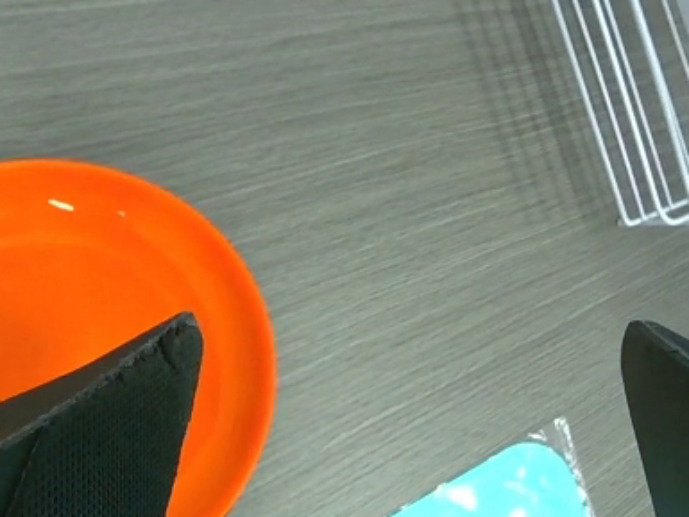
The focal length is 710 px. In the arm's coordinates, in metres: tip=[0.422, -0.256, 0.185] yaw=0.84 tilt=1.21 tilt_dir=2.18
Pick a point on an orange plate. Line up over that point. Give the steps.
Orange plate: pixel (8, 274)
Spot straight below the gripper: (228, 375)
Offset right in the image ≈ -0.077 m
Offset up in the image ≈ 0.032 m
Image right, in the arm's axes = (cos(yaw), sin(yaw)) = (cos(0.84), sin(0.84)) = (0.667, 0.745)
Image up, in the arm's axes = (-sin(yaw), cos(yaw)) = (-0.745, 0.667)
Move = offset right · image right + offset up · image up = -0.077 · (0.667, 0.745) + 0.032 · (-0.745, 0.667) = (-0.075, -0.036) m
New position = tip + move = (0.422, -0.256) + (-0.075, -0.036) = (0.347, -0.292) m
Length of the move = √((-0.075)² + (-0.036)²) = 0.083 m
Lined up already (within 0.02 m)? 0.083 ≥ 0.02, so no
